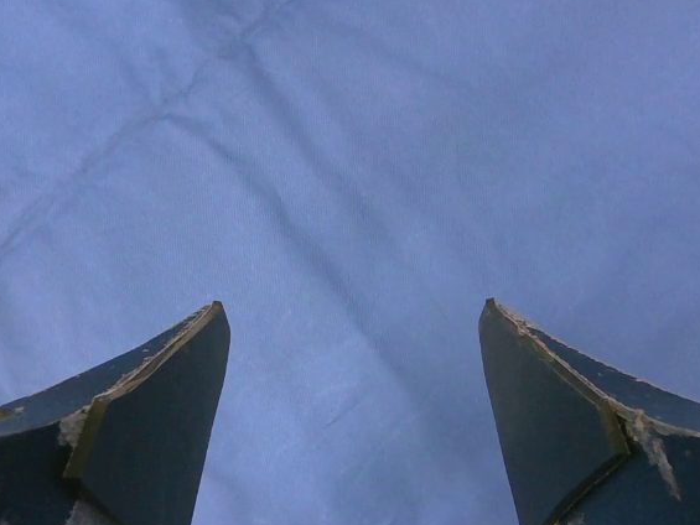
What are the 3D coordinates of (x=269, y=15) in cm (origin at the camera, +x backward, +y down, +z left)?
(-26.7, -12.4, 4.0)

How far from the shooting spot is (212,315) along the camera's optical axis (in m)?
0.134

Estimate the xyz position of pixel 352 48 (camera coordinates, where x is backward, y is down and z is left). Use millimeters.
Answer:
(-263, -106, -1)

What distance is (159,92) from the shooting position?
0.268 metres

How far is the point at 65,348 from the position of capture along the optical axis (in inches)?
10.26

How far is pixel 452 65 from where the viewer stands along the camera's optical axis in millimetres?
258

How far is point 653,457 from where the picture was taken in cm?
6.2

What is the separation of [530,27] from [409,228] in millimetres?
115

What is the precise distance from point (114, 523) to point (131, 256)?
199mm

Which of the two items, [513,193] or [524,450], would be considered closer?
[524,450]

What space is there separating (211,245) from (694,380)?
232mm

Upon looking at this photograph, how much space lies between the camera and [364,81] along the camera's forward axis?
261 millimetres

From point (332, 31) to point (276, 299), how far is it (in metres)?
0.135

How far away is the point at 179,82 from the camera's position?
10.53 inches

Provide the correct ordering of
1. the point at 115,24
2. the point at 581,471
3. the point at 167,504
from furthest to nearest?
the point at 115,24
the point at 167,504
the point at 581,471

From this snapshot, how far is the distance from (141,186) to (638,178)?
0.239 metres

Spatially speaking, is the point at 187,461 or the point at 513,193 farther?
the point at 513,193

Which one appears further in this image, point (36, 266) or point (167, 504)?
point (36, 266)

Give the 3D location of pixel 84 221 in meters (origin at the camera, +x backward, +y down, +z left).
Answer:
(-0.265, -0.021, 0.131)

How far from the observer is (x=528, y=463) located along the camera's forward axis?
0.108 meters

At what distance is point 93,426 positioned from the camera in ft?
0.244

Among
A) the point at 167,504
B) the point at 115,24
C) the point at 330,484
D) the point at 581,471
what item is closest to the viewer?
the point at 581,471

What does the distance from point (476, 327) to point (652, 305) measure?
8.1 centimetres
